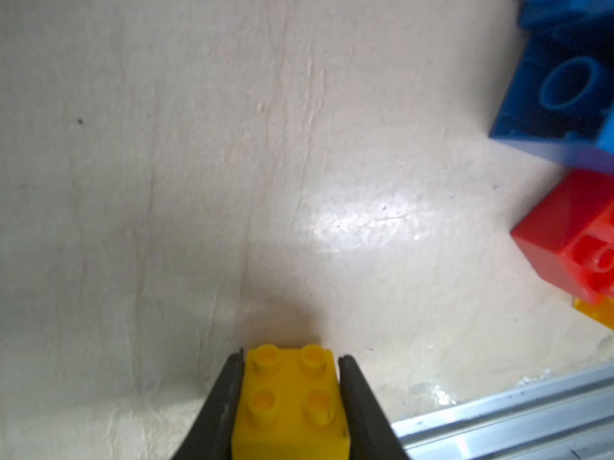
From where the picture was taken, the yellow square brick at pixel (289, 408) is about 7.8 cm away.
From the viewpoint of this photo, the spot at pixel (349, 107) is 8.4 cm away.
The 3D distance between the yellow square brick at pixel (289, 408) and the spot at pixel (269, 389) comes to 0.7 cm.
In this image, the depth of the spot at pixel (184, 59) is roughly 7.1 cm.
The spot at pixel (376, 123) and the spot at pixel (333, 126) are 1.4 cm apart.
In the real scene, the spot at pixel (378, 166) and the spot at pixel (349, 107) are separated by 2.0 cm, point to point.
